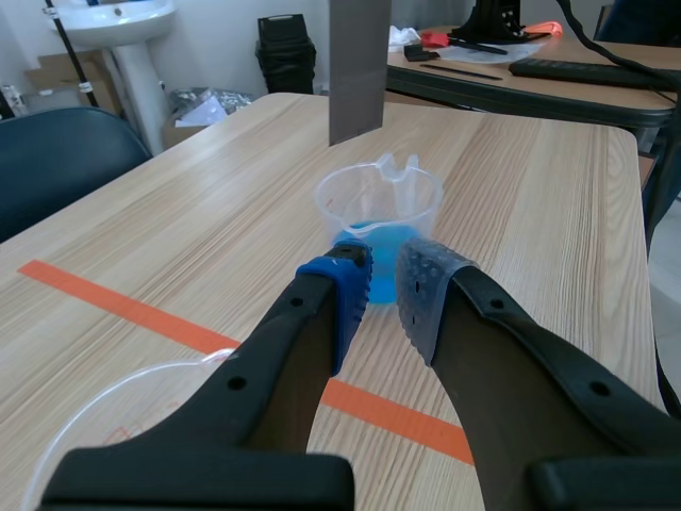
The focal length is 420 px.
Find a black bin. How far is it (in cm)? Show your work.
Pixel: (285, 48)
Opposite edges: (255, 52), (315, 54)
Size in pixels = √((315 − 255)² + (54 − 52)²) = 60 px
Actual size ≈ 32.8 cm
Depth = focal length × actual size ÷ size in pixels = 420 × 32.8 ÷ 60 = 229.6 cm
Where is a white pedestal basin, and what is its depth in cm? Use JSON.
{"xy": [112, 21], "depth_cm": 193.0}
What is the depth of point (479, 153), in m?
0.540
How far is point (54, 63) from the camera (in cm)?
209.7
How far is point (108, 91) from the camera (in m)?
2.222
